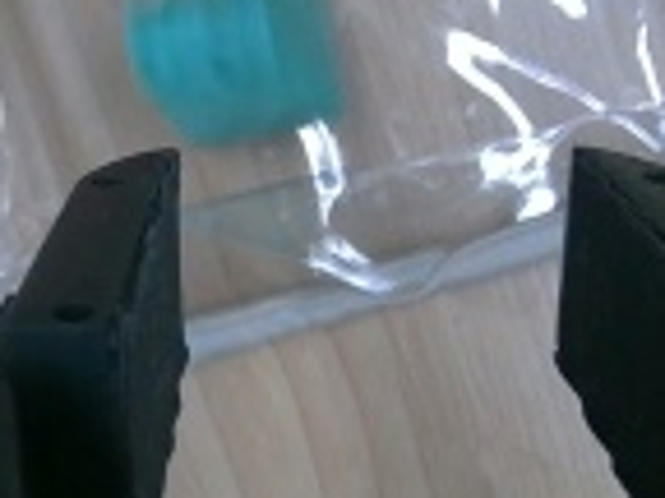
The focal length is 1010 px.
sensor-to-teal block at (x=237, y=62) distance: 215 mm
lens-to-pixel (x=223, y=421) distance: 238 mm
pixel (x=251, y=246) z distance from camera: 233 mm
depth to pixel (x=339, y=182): 233 mm
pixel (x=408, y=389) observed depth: 243 mm
